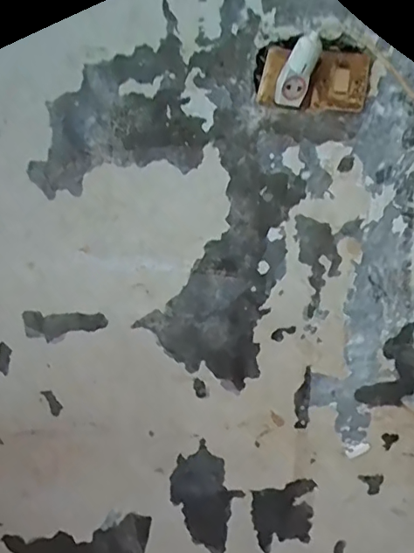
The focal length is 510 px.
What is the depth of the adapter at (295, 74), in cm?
74.1
